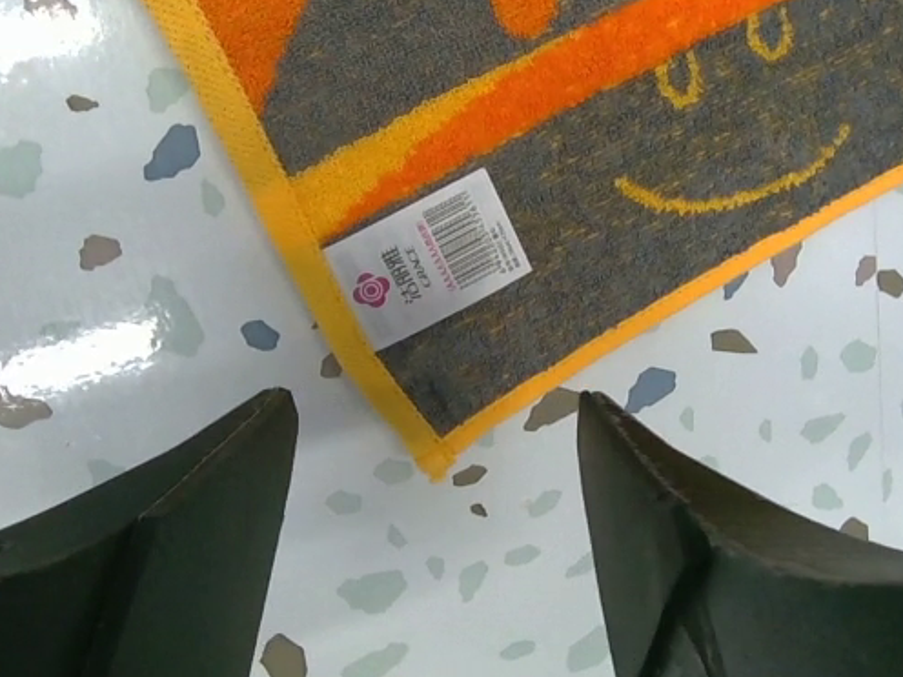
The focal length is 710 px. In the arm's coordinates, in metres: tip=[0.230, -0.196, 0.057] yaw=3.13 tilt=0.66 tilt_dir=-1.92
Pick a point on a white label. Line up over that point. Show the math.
White label: pixel (443, 253)
Spot straight below the gripper: (400, 345)
Error right in the picture ~ 0.012 m
Error up in the picture ~ 0.023 m
Picture right, in the arm's axes = (cos(yaw), sin(yaw)) = (cos(3.13), sin(3.13)) = (-1.000, 0.012)
Picture up, in the arm's axes = (-sin(yaw), cos(yaw)) = (-0.012, -1.000)
Move = error right * picture right + error up * picture up = 0.012 * (-1.000, 0.012) + 0.023 * (-0.012, -1.000) = (-0.012, -0.023) m
Target = tip + move = (0.230, -0.196) + (-0.012, -0.023) = (0.218, -0.219) m
Length of the move = sqrt((-0.012)**2 + (-0.023)**2) = 0.026 m
Lined up before moving (within 0.02 m)? 0.026 >= 0.02, so no
